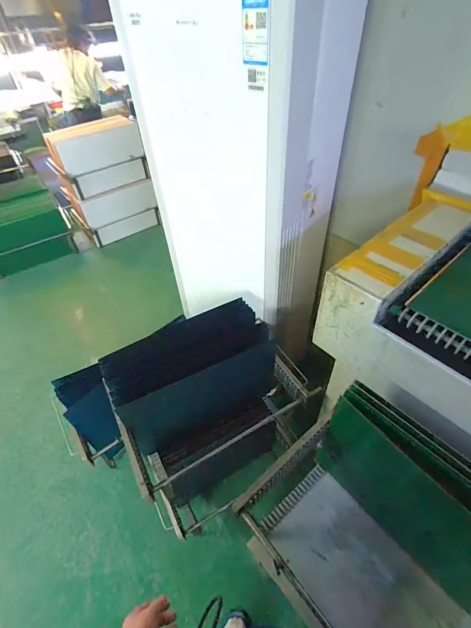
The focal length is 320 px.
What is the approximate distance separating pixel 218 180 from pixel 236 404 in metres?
0.806

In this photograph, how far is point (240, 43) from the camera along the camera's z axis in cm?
71.2

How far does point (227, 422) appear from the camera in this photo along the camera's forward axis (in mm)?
1195

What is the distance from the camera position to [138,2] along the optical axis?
31.64 inches

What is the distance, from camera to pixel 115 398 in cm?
111.7

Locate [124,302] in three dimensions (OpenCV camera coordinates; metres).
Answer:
(-0.685, -0.071, 1.952)

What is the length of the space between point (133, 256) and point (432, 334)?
2245 millimetres

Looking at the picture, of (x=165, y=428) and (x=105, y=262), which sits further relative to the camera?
(x=105, y=262)

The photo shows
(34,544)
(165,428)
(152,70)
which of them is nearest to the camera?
(152,70)

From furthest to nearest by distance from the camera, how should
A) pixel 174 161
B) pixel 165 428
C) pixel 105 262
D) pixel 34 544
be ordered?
pixel 105 262, pixel 34 544, pixel 165 428, pixel 174 161

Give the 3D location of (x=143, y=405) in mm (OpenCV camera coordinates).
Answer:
(-348, 344, 1187)

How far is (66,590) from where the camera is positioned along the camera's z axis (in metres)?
1.218

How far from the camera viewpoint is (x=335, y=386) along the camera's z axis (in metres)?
0.999

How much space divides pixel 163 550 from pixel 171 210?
1.368 m

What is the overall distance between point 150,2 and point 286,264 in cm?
79.7

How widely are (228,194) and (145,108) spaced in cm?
36.5

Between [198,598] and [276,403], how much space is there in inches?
32.37

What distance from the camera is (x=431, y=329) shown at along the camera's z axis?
2.389 ft

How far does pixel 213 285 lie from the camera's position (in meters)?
1.390

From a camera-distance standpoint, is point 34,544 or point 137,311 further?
point 137,311

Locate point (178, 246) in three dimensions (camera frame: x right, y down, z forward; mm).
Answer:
(-245, -289, 1358)

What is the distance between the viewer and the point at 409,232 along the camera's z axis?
0.919 m

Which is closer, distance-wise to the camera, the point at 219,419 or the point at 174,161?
the point at 174,161
